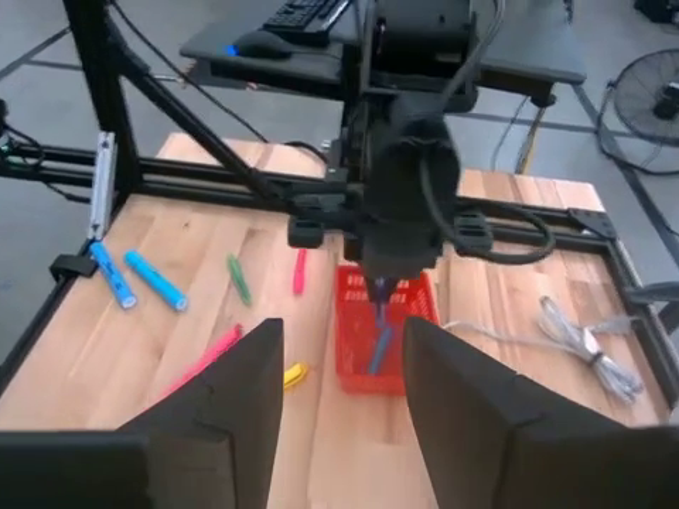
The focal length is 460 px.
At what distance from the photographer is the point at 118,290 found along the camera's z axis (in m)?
0.56

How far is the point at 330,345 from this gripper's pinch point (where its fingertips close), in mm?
448

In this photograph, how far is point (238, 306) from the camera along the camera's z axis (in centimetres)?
57.2

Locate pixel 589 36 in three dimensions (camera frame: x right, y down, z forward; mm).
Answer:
(2009, -1769, 3861)

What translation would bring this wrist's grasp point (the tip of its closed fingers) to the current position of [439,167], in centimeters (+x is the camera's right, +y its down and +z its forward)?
(6.0, -7.4, 18.3)

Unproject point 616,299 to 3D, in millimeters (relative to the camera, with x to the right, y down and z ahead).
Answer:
(373, 61, 649)

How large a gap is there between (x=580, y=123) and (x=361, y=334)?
2.80m

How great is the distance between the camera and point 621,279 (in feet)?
2.16

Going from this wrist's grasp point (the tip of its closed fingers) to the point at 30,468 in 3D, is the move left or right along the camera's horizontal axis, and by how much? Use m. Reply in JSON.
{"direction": "left", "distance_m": 0.025}

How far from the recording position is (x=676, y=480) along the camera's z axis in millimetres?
40

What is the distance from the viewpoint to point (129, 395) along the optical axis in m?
0.47

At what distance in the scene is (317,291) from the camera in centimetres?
60.4

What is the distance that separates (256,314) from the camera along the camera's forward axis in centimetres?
56.7

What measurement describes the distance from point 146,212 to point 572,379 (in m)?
0.61

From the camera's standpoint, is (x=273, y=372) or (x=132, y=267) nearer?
(x=273, y=372)

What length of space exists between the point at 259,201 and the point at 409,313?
28.4 centimetres

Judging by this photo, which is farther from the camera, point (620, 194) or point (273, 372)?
point (620, 194)

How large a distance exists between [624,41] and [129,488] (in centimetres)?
476.2

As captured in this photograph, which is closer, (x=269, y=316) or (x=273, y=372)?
(x=273, y=372)

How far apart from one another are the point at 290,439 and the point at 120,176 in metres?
0.47

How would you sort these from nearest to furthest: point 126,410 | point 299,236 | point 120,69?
point 299,236, point 126,410, point 120,69

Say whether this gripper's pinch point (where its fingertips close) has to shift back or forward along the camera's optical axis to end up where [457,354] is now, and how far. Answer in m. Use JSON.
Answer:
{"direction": "back", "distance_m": 0.024}

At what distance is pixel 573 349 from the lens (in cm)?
57.3

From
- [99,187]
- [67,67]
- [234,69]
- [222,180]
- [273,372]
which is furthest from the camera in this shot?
[67,67]

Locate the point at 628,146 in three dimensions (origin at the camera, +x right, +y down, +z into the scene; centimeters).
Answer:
(160.4, -60.3, 267.3)

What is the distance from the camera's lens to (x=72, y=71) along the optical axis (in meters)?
2.68

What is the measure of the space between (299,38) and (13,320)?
4.244ft
